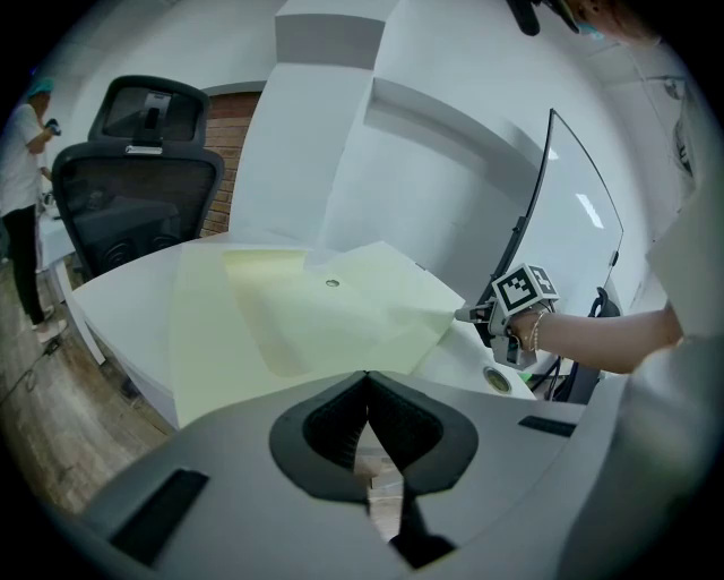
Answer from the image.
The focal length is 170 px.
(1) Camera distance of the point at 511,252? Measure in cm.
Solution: about 51.6 cm
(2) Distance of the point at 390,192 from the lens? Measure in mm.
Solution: about 717 mm
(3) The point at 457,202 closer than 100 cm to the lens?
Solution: yep
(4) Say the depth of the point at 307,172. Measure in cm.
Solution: about 52.8 cm
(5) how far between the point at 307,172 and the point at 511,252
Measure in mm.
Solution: about 808 mm
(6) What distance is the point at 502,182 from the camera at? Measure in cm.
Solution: about 66.4 cm
